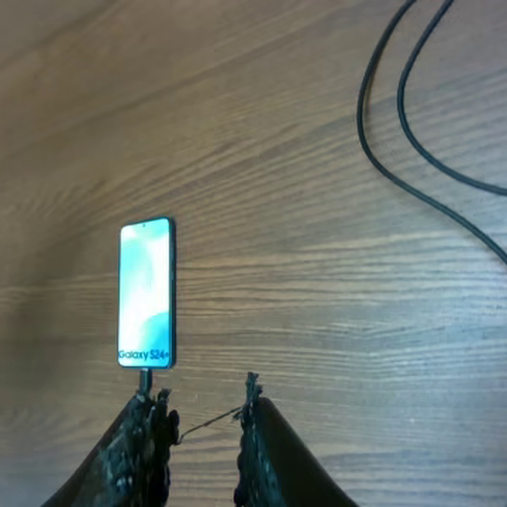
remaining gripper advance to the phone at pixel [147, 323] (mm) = 336
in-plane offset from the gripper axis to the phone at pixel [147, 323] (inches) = left by 2.7 / down by 7.8
